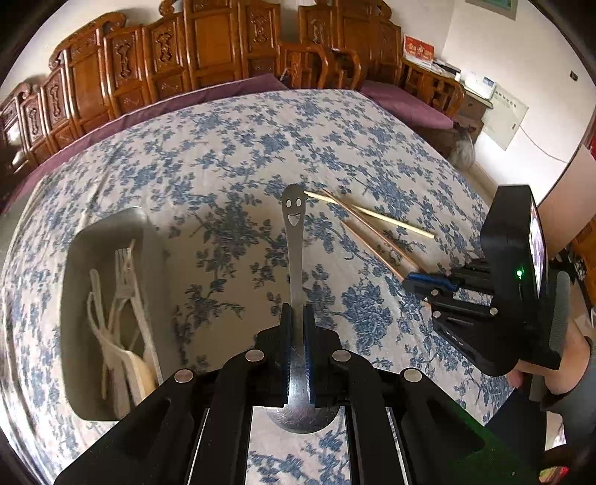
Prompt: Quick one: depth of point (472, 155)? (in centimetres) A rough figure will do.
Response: Approximately 123 cm

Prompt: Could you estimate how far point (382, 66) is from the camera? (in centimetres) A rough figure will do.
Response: Approximately 100 cm

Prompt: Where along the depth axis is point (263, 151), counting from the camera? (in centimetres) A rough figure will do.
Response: Approximately 34 cm

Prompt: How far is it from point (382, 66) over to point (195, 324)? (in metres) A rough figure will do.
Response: Approximately 1.61 m

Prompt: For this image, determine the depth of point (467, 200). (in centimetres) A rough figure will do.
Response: Approximately 33 cm

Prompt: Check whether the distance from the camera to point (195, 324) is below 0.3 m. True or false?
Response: True

